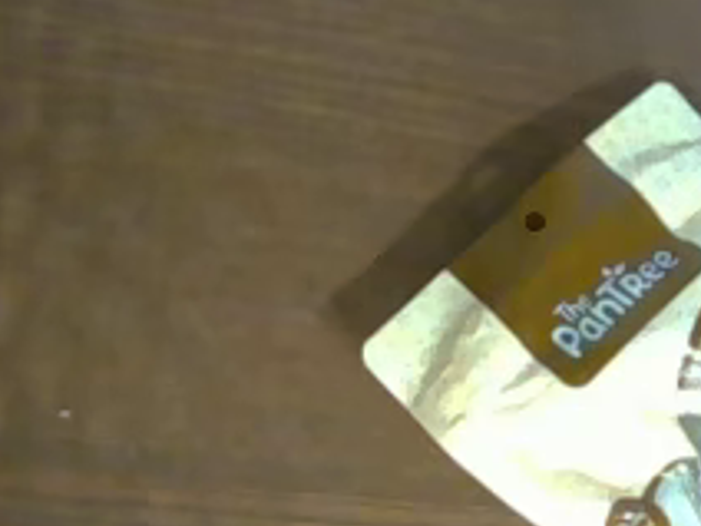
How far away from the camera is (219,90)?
0.420 metres

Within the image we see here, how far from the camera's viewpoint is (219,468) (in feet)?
1.298

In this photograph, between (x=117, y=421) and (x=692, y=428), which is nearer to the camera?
(x=692, y=428)

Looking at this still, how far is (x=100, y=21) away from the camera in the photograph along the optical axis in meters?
0.428

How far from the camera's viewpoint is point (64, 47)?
427mm

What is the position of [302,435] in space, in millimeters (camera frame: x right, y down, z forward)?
(-17, 63, 395)

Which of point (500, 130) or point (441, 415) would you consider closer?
point (441, 415)

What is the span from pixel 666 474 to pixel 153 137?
0.225 metres

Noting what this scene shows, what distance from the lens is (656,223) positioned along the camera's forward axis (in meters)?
0.367

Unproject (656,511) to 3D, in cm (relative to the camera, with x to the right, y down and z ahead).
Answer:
(10.4, 8.4, 35.1)

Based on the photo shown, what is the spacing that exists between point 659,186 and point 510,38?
0.087 metres

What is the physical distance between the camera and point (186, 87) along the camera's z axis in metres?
0.421

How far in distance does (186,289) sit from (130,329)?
0.025 m

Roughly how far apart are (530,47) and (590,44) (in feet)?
0.076

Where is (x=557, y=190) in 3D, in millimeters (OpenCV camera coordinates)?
(73, -25, 377)

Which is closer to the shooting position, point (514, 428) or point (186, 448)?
point (514, 428)

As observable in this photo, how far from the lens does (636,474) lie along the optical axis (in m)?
0.353

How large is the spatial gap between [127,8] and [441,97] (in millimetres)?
124

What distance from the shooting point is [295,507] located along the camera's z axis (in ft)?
1.283

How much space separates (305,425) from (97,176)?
122mm

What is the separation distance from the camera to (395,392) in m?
0.388
